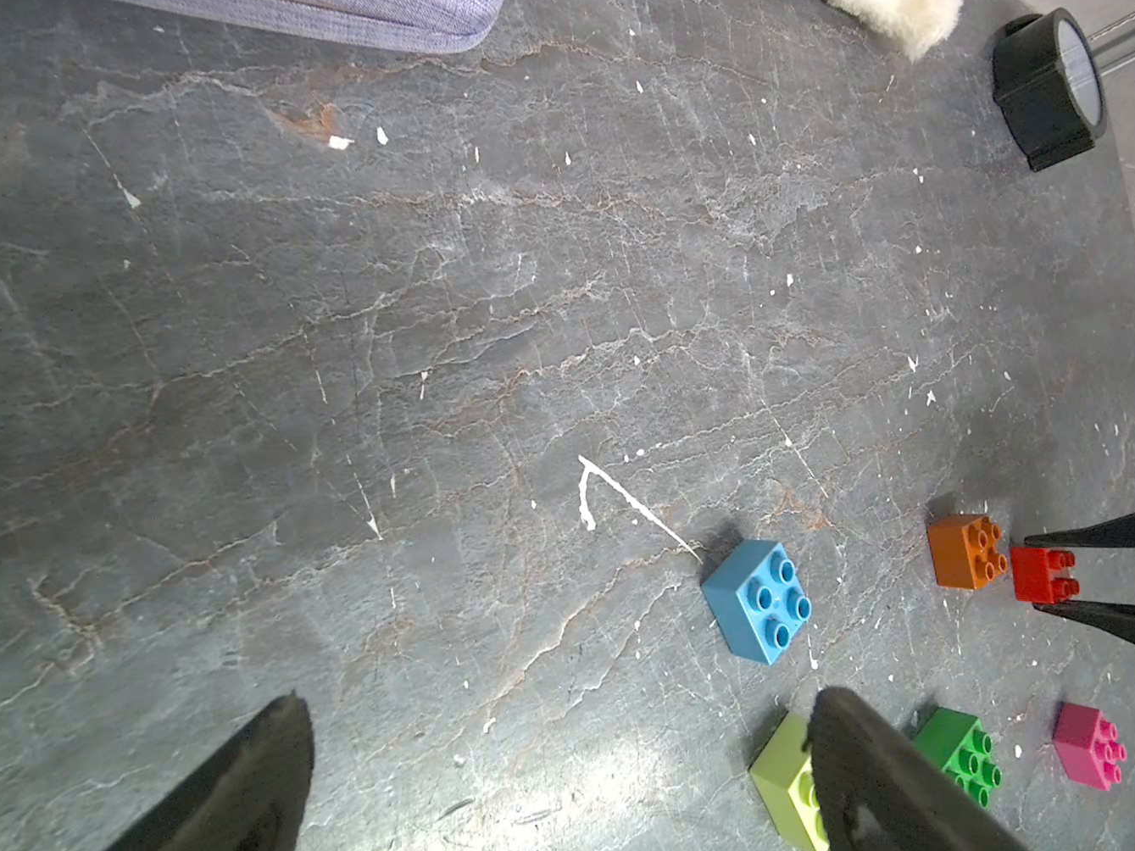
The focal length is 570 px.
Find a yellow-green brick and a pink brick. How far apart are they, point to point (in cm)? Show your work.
Yellow-green brick: at (781, 772), depth: about 22.1 cm
Pink brick: at (1087, 736), depth: about 35.4 cm
Difference across the image: about 24.9 cm
Depth difference = 35.4 - 22.1 = 13.3 cm
Total distance = sqrt(difference across the image^2 + depth difference^2) = sqrt(24.9^2 + 13.3^2) = 28.2 cm
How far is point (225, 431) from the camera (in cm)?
15.1
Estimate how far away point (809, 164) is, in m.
0.310
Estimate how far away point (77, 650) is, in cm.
13.0
